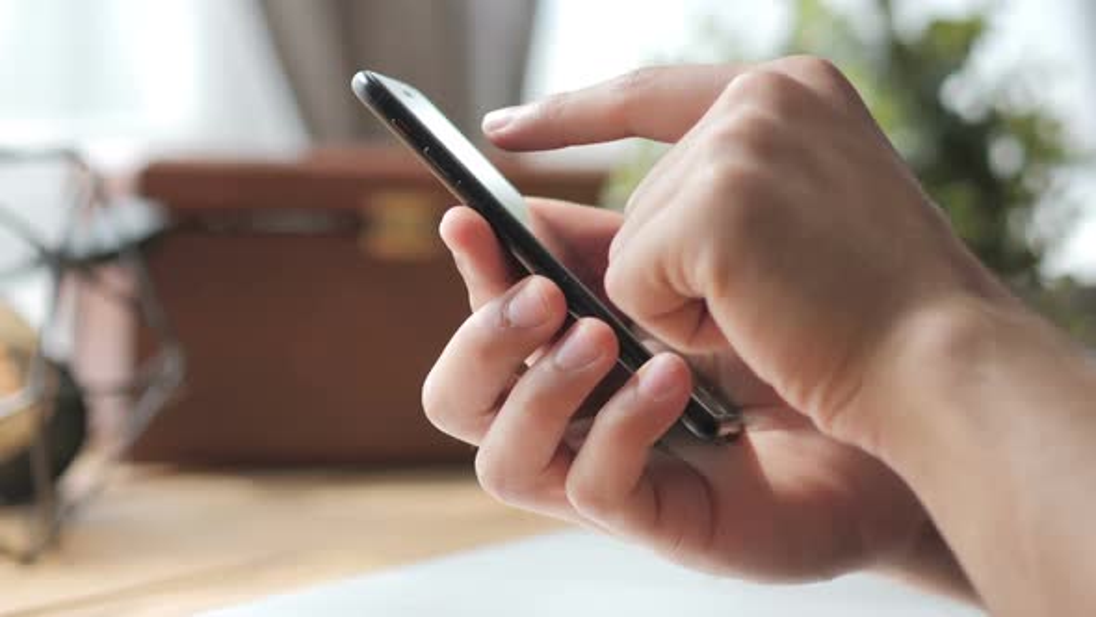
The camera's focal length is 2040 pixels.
Operator: What's the span of the smartphone at (519,231) along its longest direction? Roughly is fine.
Robot: 14 cm
